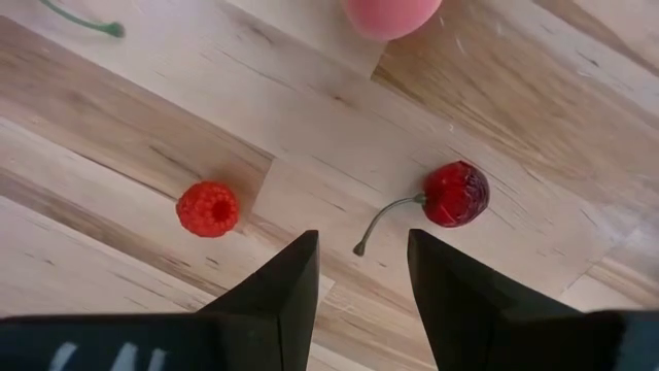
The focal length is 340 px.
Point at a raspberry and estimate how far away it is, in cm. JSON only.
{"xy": [208, 209], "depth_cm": 12.9}
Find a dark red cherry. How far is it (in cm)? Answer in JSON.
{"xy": [453, 194], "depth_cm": 11.8}
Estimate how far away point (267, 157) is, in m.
0.137
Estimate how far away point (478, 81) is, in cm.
11.5
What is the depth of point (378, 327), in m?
0.169
